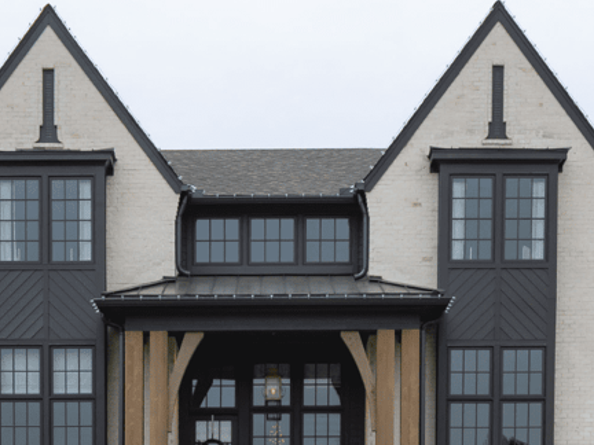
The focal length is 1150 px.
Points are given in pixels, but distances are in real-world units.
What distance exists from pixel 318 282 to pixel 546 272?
381 centimetres

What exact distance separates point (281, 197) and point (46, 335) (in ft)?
14.8

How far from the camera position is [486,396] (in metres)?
18.8

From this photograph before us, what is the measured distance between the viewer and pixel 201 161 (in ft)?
74.5

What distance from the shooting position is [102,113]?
1994 centimetres

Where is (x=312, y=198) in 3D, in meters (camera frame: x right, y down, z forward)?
(0.27, -0.41, 19.58)

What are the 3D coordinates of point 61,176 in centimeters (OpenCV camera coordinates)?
(-391, -76, 1954)

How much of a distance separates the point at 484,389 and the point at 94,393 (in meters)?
6.45

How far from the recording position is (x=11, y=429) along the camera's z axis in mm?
19214

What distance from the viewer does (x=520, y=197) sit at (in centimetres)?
1904

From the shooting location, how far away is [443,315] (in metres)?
18.8

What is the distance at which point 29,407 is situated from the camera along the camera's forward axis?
19.3 m

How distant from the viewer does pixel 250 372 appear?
20.0 metres

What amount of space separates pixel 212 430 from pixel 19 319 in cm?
374

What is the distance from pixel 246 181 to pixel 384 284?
3.37 metres

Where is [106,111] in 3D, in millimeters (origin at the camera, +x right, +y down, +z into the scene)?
(-3223, -1875, 19952)

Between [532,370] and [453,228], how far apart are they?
2709 millimetres

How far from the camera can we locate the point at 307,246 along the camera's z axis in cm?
1994
